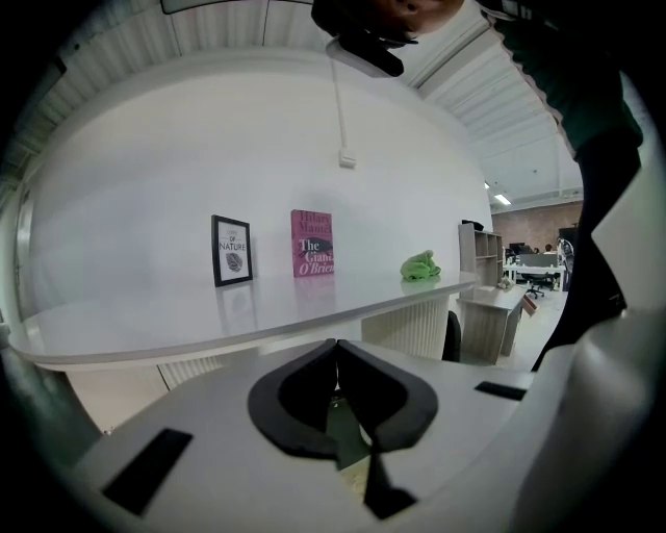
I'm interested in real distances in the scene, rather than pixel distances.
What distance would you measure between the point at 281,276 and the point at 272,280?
85 mm

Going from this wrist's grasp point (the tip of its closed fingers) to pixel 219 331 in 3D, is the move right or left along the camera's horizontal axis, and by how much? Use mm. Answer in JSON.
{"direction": "left", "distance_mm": 120}

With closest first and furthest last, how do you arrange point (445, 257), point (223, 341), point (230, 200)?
point (223, 341), point (230, 200), point (445, 257)

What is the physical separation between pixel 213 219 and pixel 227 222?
50 mm

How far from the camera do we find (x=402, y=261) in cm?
83.4

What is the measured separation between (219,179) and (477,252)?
182.0 centimetres

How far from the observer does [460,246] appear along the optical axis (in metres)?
1.048

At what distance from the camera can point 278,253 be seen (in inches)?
24.54

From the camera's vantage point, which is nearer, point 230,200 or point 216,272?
point 216,272

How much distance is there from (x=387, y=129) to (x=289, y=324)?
4.058ft

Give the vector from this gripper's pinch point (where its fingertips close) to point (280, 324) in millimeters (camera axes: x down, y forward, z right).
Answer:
(6, 37, -61)

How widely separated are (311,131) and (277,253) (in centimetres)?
64.8

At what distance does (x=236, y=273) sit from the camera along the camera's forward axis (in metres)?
0.441

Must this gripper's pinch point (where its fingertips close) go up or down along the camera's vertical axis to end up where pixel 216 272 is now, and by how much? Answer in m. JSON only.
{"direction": "up", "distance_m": 0.034}

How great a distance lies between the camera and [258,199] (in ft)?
1.943

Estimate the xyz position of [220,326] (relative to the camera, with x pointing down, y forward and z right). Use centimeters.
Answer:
(6.5, 13.9, -12.0)

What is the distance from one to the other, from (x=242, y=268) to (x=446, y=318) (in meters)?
0.638

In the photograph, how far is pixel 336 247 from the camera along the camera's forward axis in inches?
27.73

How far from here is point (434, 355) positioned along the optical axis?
0.371 metres

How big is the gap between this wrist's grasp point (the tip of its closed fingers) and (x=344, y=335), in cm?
67.9

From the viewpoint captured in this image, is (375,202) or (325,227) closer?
(325,227)

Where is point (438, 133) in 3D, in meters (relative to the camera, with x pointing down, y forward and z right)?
(-1.212, 1.031, 0.965)

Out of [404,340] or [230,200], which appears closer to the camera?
[404,340]

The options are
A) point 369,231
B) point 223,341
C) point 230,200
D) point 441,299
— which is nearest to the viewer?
point 223,341

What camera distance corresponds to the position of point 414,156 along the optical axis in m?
0.892

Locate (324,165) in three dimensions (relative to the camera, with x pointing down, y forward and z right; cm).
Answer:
(-48.4, 68.3, -4.6)

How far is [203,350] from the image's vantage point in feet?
0.354
